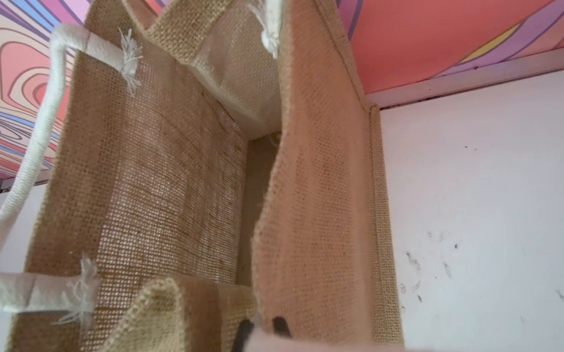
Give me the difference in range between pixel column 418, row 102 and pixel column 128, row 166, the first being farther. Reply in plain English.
I'd say 15 centimetres.
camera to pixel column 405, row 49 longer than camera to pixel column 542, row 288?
Yes.
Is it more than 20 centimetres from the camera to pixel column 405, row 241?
Yes.
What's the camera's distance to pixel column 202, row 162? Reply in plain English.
Its depth is about 25 centimetres.
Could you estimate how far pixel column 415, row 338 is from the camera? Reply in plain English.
Roughly 26 centimetres.
